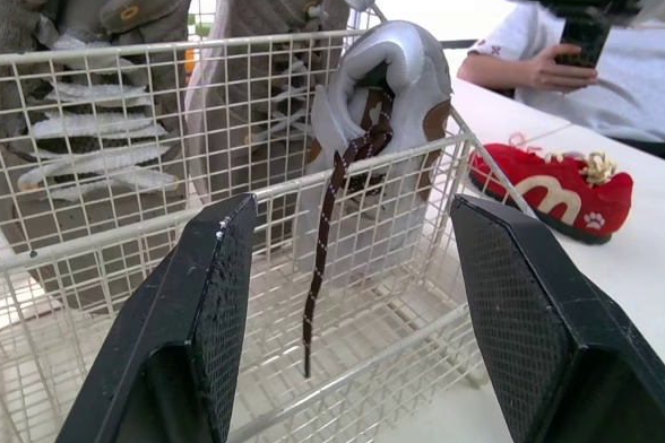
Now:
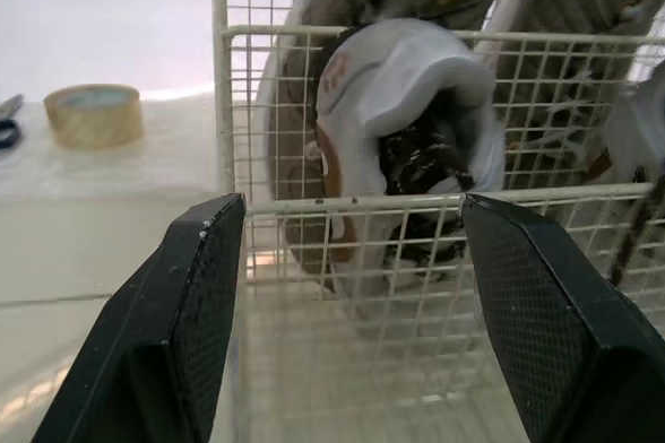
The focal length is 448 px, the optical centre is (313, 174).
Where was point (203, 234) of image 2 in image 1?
on the gripper
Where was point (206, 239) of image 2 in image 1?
on the gripper
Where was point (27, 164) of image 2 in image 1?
out of view
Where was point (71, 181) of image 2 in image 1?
out of view
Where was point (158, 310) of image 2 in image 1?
on the gripper
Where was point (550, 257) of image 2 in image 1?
on the gripper
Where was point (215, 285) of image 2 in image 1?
on the gripper
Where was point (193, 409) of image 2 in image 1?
on the gripper
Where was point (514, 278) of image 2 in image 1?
on the gripper
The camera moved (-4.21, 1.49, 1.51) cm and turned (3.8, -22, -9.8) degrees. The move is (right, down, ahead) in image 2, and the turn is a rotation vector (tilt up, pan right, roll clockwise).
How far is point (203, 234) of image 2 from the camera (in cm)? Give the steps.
Same point in image 1: it moves with the camera, so can't triangulate
Depth by eye ≈ 7.5 cm
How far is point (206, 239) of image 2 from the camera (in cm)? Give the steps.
Same point in image 1: it moves with the camera, so can't triangulate
Depth by eye ≈ 7.4 cm
